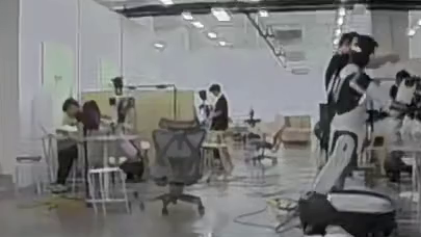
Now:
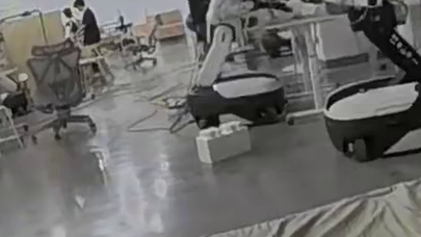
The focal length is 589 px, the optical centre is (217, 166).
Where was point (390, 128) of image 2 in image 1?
out of view
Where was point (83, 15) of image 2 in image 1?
[217, 100]
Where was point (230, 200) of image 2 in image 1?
out of view
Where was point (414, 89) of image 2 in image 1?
out of view
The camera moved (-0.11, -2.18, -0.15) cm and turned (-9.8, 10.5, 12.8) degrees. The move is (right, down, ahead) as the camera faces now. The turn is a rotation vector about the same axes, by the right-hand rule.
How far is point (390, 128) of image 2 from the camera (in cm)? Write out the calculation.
Match in image 1: out of view, so can't triangulate
Depth by eye ≈ 292.6 cm
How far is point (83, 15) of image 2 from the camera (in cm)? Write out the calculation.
Match in image 1: (217, 100)
Lens distortion: too large to triangulate
Depth by eye ≈ 692.6 cm
